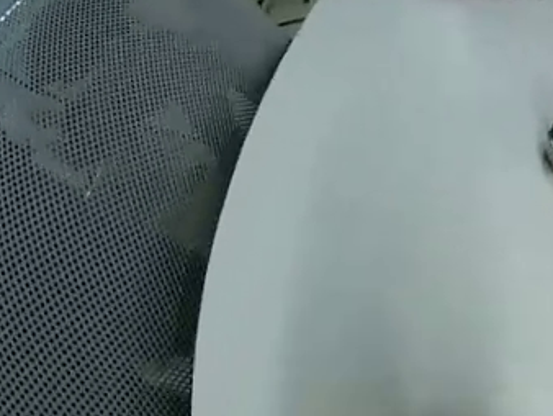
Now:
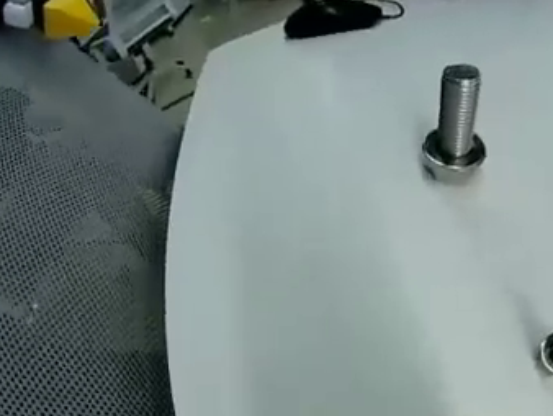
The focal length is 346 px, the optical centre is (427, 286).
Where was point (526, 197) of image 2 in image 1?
out of view
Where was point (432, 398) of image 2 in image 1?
[483, 409]
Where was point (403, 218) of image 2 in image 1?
[509, 202]
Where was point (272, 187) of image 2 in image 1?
[373, 127]
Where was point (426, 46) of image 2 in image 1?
out of view
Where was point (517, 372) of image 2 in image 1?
out of view
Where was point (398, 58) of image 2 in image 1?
[535, 34]
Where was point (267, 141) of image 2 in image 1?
[379, 78]
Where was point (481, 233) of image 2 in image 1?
out of view
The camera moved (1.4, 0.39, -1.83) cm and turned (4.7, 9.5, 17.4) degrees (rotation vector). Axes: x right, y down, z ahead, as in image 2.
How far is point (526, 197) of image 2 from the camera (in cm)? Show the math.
Same point in image 1: out of view, so can't triangulate
Depth by eye ≈ 19.3 cm
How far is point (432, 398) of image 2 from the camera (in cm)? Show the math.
Same point in image 1: (483, 409)
Lens distortion: too large to triangulate
Depth by eye ≈ 14.6 cm
